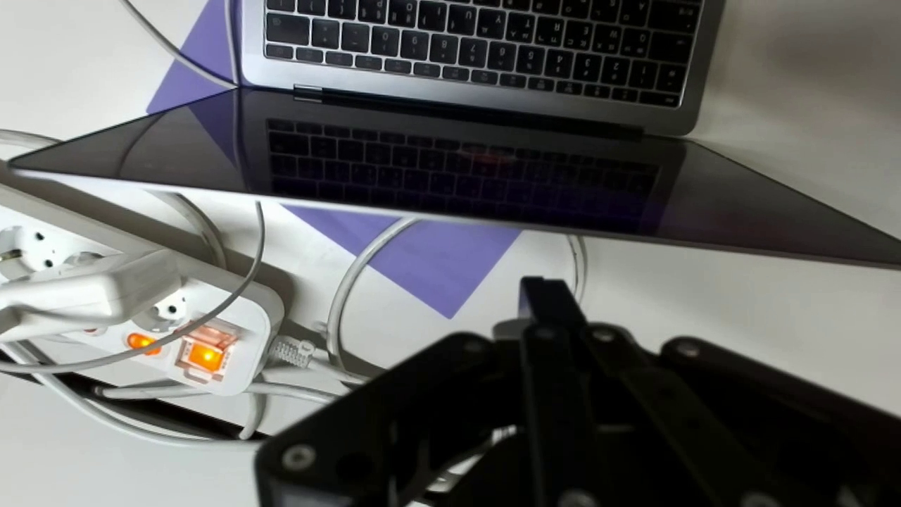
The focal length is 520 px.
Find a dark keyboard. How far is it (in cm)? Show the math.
Position in the image: (593, 48)
Opposite edges: (265, 53), (690, 53)
Span in the image = 690 - 265 = 425 px
Physical span ≈ 27.6 cm
Depth = focal length × physical span / span in the image = 520 × 27.6 / 425 = 33.8 cm
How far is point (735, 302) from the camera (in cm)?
40.2
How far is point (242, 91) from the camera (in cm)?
32.7
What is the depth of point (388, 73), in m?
0.336
